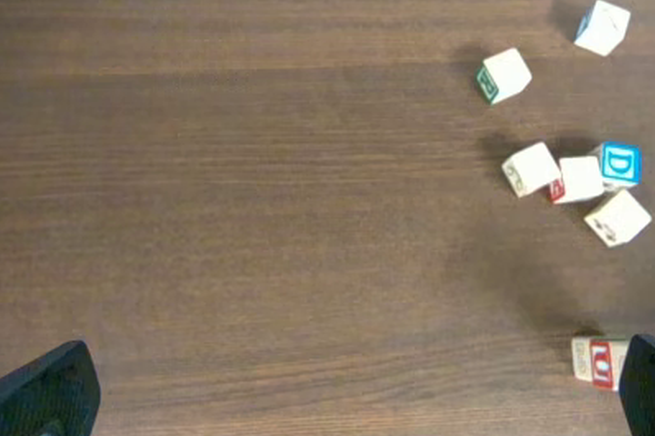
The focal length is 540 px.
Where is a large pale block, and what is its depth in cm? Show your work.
Position in the image: (604, 22)
Endpoints: (593, 52), (611, 6)
Apparent size = √((611 - 593)² + (52 - 6)²) = 49 px
Real size ≈ 4.1 cm
Depth = focal length · real size / apparent size = 540 · 4.1 / 49 = 45.2 cm
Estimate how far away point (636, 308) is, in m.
0.421
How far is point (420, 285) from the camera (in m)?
0.418
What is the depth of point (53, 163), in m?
0.430
